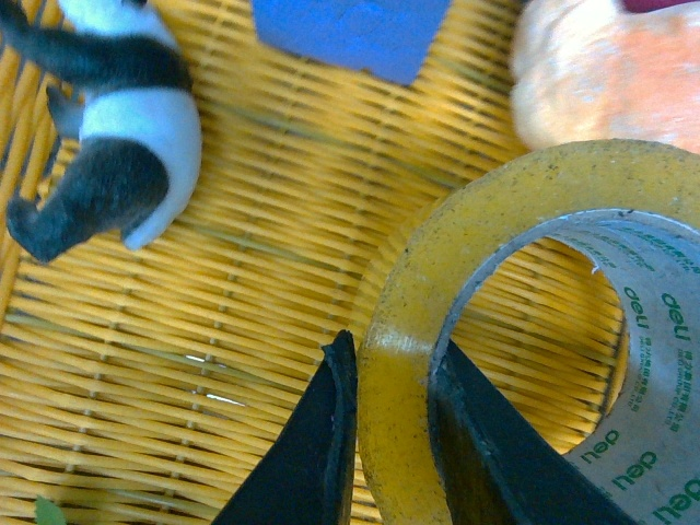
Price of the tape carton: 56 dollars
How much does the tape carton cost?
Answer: 56 dollars
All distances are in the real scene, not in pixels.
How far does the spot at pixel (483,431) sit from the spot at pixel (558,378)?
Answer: Approx. 4.5 inches
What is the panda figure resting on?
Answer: The panda figure is on a yellow woven surface.
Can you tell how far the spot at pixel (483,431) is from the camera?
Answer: Approx. 2.7 inches
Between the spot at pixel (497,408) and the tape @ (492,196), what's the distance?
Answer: Approx. 1.6 inches
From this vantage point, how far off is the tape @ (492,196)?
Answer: Approx. 3.5 inches
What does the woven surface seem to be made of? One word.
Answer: Wicker
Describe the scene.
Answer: A roll of tape with green lettering inside its core is at the right, with dark gripper fingers at its near edge. A black and white panda figure, a blue object and a pale orange object are also on a yellow woven surface.
